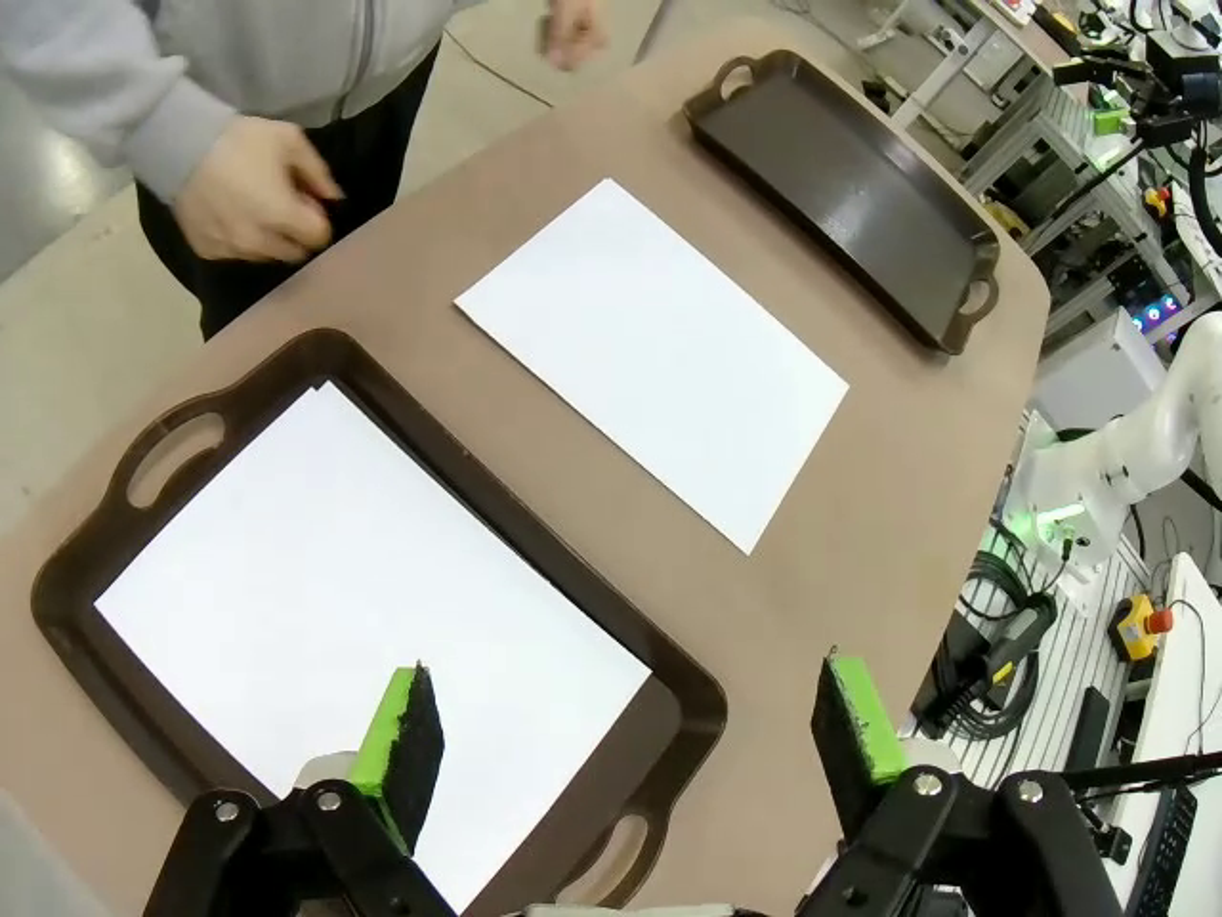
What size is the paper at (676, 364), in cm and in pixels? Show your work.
Physical span ≈ 29.4 cm
Opposite edges: (530, 239), (799, 469)
Span in the image = √((799 - 530)² + (469 - 239)²) = 354 px
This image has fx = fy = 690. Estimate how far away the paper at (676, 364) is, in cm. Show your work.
Distance from the camera = focal length · physical span / span in the image = 690 · 29.4 / 354 = 57.3 cm
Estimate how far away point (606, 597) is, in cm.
44.5
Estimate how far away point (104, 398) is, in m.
1.227
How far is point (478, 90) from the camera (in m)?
1.818
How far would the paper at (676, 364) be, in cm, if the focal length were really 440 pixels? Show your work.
Distance from the camera = focal length · physical span / span in the image = 440 · 29.4 / 354 = 36.5 cm
